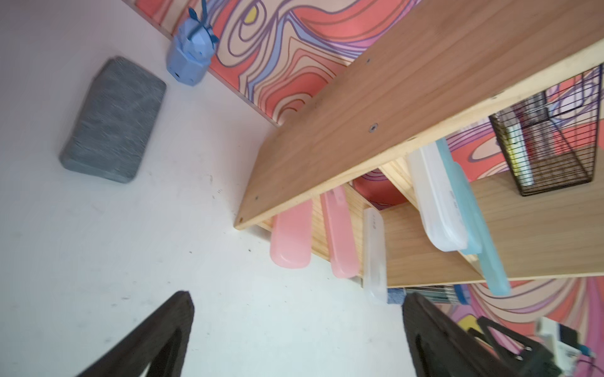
left/right distance from the fingertips to the grey felt eraser block @ <114, 119>
Answer in mm. Tell me briefly. 236 millimetres to the left or so.
Point the gripper at the grey felt eraser block @ <114, 119>: going by the camera picture, up or down? Tell me briefly. Up, in the image.
How far must I push the gripper forward so the fingertips line up with the grey felt eraser block @ <114, 119>? Answer in mm. Tell me briefly. Around 209 millimetres forward.
